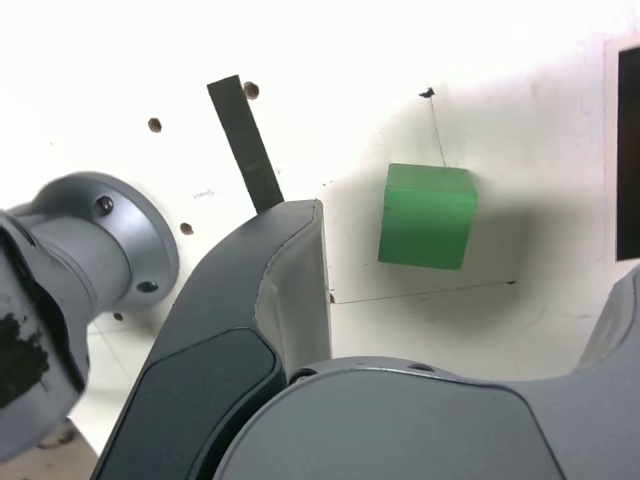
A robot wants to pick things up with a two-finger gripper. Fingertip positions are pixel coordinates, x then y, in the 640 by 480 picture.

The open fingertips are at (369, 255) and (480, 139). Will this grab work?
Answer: Yes

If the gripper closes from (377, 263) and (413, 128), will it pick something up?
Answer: Yes

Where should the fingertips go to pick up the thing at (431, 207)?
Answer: [[365, 200], [484, 211]]

